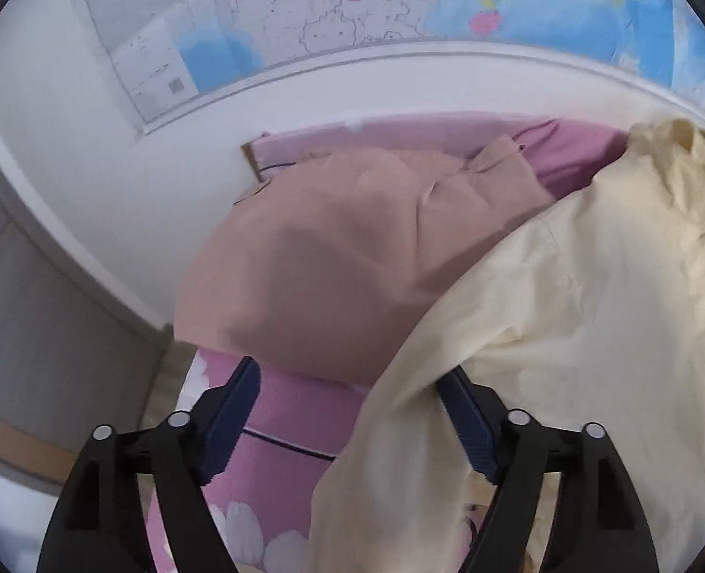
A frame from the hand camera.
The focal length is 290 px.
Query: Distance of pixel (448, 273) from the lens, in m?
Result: Roughly 0.175 meters.
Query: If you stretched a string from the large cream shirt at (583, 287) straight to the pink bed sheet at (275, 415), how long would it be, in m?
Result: The distance is about 0.229 meters.
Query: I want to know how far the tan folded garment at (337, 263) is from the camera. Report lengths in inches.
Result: That's 8.0 inches.
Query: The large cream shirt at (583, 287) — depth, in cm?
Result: Its depth is about 13.8 centimeters.
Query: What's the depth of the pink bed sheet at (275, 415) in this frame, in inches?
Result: It's roughly 7.8 inches from the lens.
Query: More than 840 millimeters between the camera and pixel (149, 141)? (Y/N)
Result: N
